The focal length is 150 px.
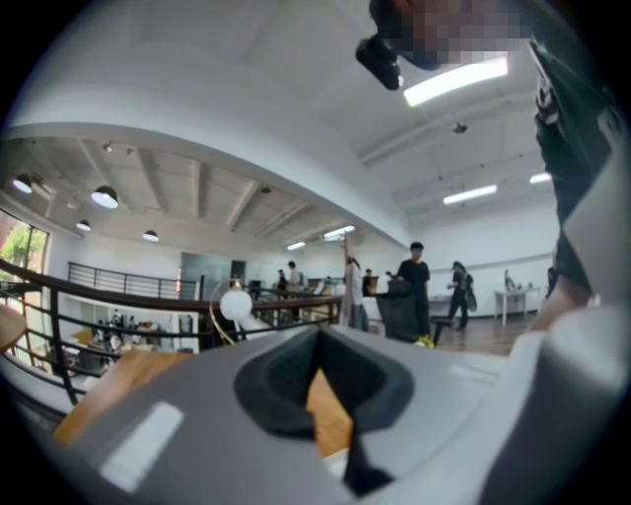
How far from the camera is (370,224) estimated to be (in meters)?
2.39

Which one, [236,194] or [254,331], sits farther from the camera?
[236,194]

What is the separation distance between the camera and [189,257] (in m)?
5.01

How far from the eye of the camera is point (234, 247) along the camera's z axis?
19.241 ft

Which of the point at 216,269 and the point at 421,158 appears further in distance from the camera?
the point at 216,269

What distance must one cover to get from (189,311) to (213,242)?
5.72m

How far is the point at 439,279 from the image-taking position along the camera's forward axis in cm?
364.2

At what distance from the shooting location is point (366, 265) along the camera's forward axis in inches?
213.85

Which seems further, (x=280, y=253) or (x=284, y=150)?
(x=280, y=253)

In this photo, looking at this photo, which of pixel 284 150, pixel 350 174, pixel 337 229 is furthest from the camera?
pixel 337 229

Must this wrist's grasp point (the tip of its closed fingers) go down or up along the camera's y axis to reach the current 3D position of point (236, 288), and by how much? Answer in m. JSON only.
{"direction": "down", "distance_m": 0.099}

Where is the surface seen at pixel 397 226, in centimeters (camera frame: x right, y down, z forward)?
(201.2, -66.6, 342.5)

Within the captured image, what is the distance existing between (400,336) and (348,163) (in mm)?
2513

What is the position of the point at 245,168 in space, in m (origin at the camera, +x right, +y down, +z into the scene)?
(-0.640, -0.764, 1.157)

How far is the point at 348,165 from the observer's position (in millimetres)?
2219

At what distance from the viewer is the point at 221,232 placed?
5.54 m

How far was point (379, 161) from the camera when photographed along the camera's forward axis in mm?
2448

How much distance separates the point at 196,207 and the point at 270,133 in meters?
4.45

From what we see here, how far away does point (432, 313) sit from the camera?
3644 mm

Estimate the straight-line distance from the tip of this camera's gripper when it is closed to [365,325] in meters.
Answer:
1.34

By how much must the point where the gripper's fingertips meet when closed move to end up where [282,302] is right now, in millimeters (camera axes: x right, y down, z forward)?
(-308, 374, 1121)

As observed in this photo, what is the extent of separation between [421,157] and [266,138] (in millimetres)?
2965

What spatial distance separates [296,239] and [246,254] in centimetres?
231.2

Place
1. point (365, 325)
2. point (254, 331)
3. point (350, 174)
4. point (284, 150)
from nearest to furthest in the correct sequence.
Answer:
point (254, 331)
point (365, 325)
point (284, 150)
point (350, 174)

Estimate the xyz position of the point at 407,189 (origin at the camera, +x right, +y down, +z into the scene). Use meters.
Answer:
(2.377, -1.664, 3.394)

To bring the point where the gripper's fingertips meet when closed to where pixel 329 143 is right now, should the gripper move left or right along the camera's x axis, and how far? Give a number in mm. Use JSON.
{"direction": "right", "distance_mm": 183}

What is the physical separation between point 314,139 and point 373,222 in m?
1.60
